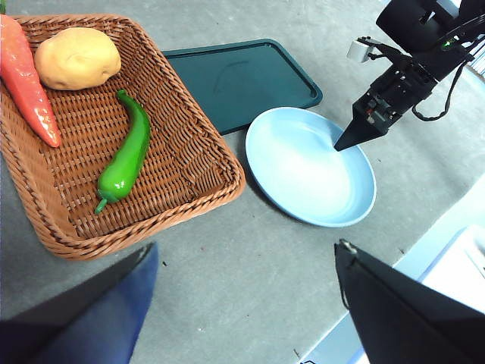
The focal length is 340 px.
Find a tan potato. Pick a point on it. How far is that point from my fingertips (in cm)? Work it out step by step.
Where the fingertips would meet: at (248, 252), depth ≈ 13.3 cm
Tan potato: at (79, 57), depth ≈ 37.2 cm
Ahead = object depth − fingertip depth = 37.2 − 13.3 = 23.9 cm
Right of the fingertips ≈ -18.1 cm
Down from the fingertips ≈ -16.2 cm
Total distance = √(ahead² + right² + down²) = √(23.9² + (-18.1)² + (-16.2)²) = 34.1 cm
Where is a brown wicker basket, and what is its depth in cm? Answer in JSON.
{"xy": [191, 174], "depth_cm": 39.7}
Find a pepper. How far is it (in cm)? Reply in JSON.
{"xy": [19, 75], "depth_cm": 33.7}
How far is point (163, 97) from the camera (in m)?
0.416
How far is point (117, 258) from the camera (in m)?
0.332
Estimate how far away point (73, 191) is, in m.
0.342
